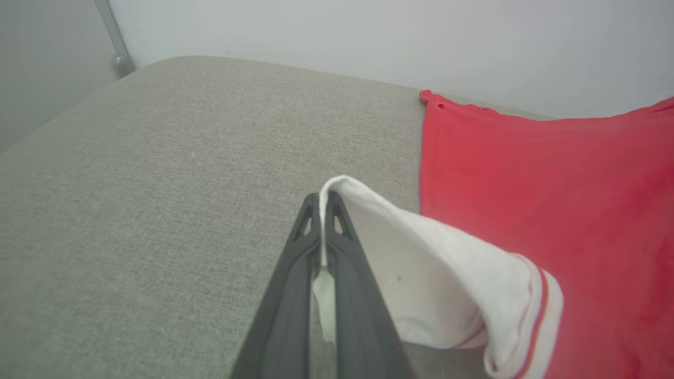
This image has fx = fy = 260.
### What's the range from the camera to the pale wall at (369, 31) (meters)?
about 0.512 metres

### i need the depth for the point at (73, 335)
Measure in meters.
about 0.134 metres

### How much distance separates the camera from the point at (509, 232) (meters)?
about 0.211 metres

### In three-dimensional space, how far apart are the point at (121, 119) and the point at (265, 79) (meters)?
about 0.174 metres

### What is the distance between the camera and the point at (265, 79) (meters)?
about 0.354 metres

